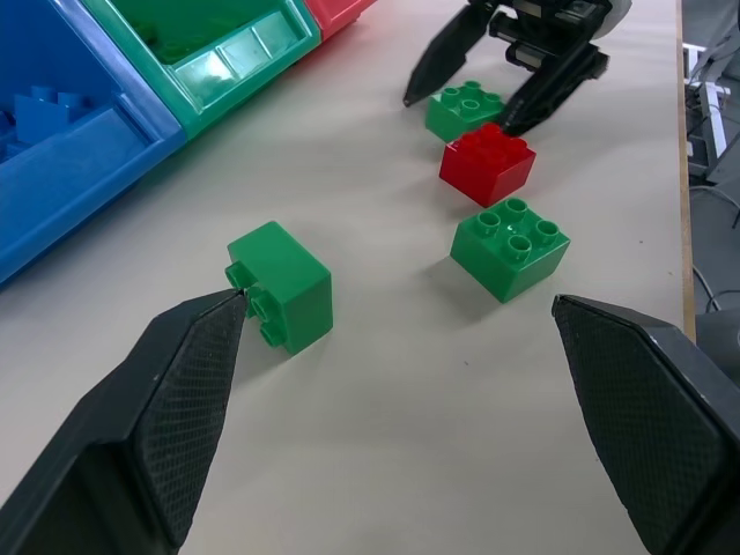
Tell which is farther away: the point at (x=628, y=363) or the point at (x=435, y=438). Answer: the point at (x=435, y=438)
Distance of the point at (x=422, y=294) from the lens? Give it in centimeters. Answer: The point at (x=422, y=294) sits about 17.8 centimeters away.
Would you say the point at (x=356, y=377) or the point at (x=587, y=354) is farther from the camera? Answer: The point at (x=356, y=377), by depth.
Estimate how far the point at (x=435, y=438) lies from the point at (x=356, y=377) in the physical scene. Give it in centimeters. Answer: 3.2 centimeters or so.
